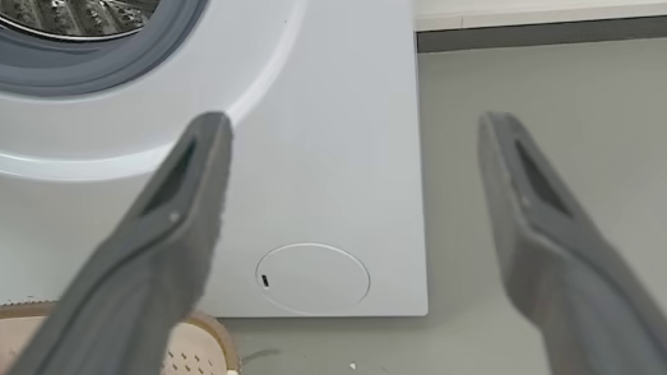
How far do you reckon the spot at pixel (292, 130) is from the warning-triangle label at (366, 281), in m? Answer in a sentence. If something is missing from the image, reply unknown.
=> unknown
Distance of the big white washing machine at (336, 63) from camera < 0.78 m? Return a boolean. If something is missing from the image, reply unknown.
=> true
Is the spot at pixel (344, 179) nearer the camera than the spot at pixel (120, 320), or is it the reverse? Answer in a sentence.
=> Comparing the spot at pixel (344, 179) and the spot at pixel (120, 320), the smaller distance from the camera belongs to the spot at pixel (120, 320).
